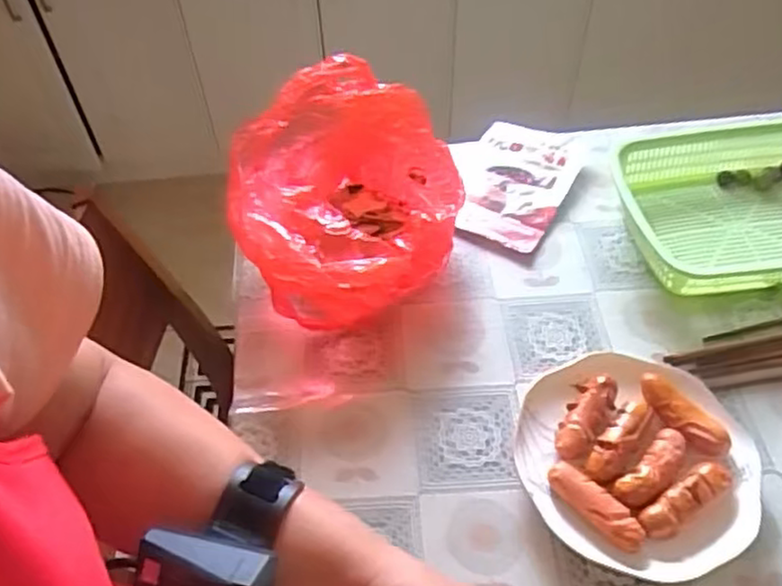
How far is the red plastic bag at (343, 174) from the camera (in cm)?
77.9
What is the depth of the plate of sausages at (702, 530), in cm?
61.1
